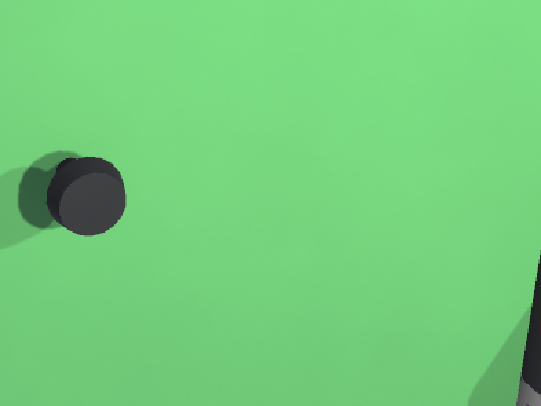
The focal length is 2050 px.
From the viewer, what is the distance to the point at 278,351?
78.9 cm

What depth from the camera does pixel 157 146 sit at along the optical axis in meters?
0.730

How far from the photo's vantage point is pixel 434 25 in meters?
0.750

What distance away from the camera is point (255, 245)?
763mm

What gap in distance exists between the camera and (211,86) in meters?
0.727

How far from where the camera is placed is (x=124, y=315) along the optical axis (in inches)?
29.75

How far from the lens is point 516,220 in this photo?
31.64 inches

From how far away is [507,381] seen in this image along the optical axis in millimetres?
838

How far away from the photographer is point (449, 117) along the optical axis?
77.1cm
